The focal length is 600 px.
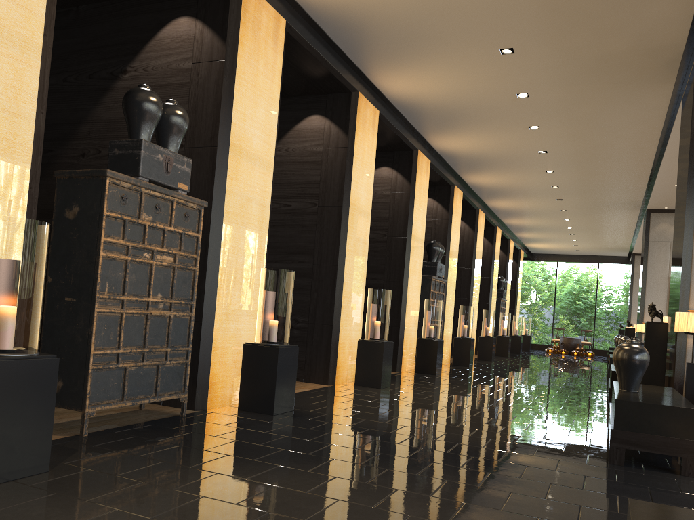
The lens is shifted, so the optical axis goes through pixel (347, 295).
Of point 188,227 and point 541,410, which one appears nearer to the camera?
point 188,227

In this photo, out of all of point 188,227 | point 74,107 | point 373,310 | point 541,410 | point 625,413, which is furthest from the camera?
point 373,310

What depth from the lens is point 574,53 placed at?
7.28 metres

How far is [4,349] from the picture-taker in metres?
3.16

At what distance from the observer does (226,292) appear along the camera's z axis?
588 centimetres

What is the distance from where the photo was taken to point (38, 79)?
151 inches

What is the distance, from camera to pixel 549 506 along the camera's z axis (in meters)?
3.48

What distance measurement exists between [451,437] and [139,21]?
5.17m

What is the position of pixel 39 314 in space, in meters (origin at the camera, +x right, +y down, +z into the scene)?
(-1.71, 0.11, 3.33)

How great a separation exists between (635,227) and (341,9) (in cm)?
1509

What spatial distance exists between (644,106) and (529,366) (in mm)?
8135

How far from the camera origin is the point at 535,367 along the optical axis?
1518 centimetres

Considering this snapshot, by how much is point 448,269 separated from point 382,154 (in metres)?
3.64

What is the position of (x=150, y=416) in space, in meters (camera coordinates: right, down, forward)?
(-1.71, 1.05, 5.22)

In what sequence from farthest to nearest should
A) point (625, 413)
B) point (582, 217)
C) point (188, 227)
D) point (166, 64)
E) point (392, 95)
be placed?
1. point (582, 217)
2. point (392, 95)
3. point (166, 64)
4. point (188, 227)
5. point (625, 413)

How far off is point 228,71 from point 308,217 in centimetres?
309

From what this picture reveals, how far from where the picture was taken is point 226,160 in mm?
5760

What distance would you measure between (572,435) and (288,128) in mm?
5708

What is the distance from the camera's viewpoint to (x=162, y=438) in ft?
14.4

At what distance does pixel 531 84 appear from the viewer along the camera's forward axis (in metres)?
8.31

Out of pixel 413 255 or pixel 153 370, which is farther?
pixel 413 255

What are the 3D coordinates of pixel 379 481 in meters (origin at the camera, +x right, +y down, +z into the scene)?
(0.20, 1.16, 3.72)

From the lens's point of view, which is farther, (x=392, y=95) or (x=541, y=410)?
(x=392, y=95)
